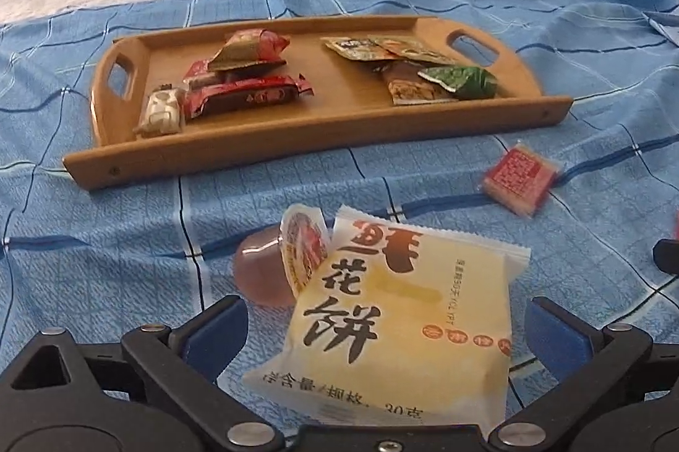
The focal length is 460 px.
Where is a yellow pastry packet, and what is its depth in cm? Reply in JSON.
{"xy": [400, 330], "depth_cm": 15.6}
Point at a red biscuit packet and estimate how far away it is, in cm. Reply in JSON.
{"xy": [520, 177], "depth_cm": 28.1}
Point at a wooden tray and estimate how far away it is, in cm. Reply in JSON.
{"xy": [129, 160], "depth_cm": 24.0}
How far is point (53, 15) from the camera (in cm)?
58.2
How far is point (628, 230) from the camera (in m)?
0.257
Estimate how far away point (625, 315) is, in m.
0.200
